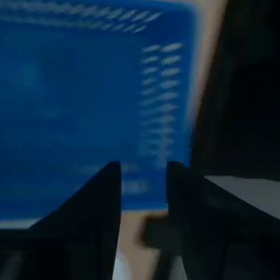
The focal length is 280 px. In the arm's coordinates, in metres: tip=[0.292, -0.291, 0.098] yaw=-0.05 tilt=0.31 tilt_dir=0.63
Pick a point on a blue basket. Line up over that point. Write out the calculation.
Blue basket: pixel (29, 105)
Where the gripper would land: (102, 130)
Gap right in the picture ≈ -0.050 m
Gap up in the picture ≈ 0.020 m
Picture right, in the arm's axes = (cos(yaw), sin(yaw)) = (cos(-0.05), sin(-0.05)) = (0.999, -0.050)
Picture up, in the arm's axes = (-sin(yaw), cos(yaw)) = (0.050, 0.999)
Move = gap right × picture right + gap up × picture up = -0.050 × (0.999, -0.050) + 0.020 × (0.050, 0.999) = (-0.049, 0.022) m
New position = tip + move = (0.292, -0.291) + (-0.049, 0.022) = (0.243, -0.269) m
Distance to move = √((-0.049)² + 0.022²) = 0.054 m
Already lined up (within 0.02 m)? 0.054 ≥ 0.02, so no
